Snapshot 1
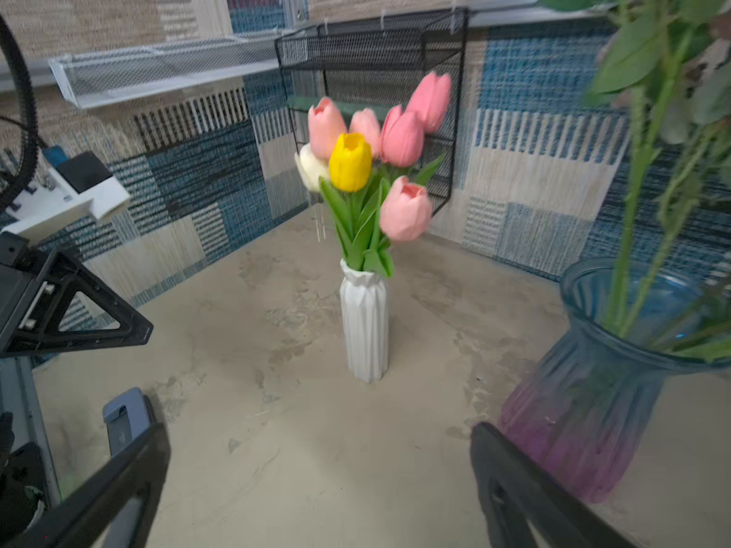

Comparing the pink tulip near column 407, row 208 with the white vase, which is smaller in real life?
pink tulip
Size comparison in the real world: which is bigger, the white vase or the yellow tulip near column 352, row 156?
white vase
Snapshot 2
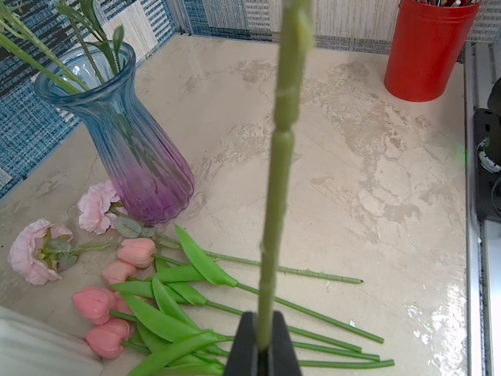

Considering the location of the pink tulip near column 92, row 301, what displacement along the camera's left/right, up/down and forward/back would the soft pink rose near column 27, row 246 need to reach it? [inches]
right: 4.4, down: 1.7, back: 1.9
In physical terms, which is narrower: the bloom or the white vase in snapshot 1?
bloom
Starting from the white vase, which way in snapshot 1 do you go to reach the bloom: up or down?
up
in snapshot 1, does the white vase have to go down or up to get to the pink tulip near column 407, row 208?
up
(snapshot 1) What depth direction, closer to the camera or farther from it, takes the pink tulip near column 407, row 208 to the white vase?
farther
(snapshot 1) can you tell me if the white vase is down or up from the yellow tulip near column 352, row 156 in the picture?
down
